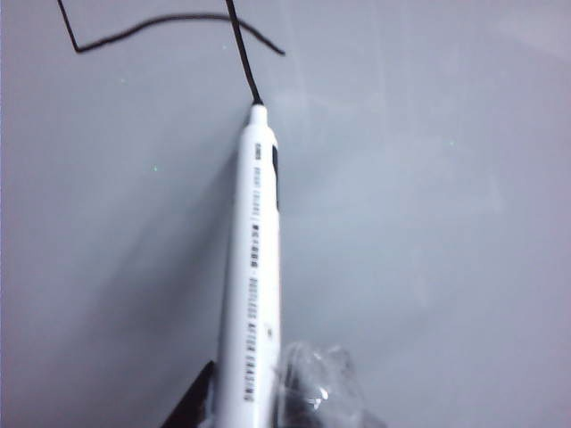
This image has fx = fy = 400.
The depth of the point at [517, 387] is 8.5 in.
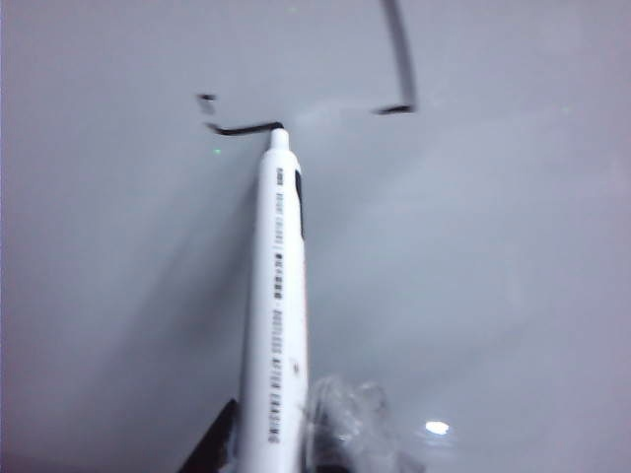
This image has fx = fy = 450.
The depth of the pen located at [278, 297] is 4.4 in.
